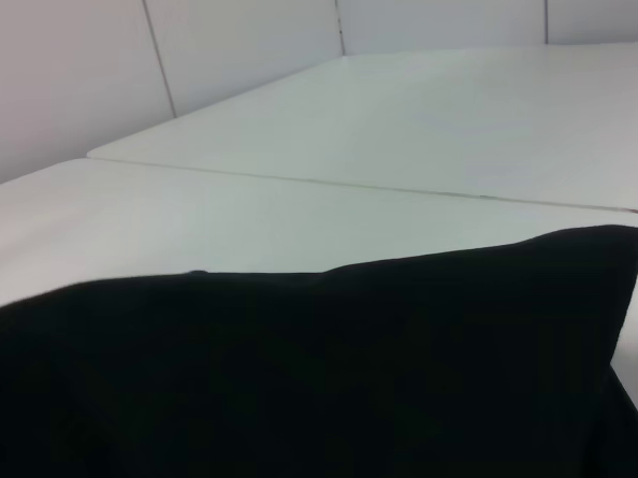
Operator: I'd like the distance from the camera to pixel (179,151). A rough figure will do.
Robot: about 84 cm
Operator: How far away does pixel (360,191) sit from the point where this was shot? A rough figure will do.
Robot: about 58 cm
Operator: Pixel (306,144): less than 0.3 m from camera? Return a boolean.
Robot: false
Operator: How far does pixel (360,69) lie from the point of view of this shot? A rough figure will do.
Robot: about 115 cm
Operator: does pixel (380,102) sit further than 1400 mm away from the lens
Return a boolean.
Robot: false
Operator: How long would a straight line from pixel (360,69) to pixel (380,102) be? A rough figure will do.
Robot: about 28 cm
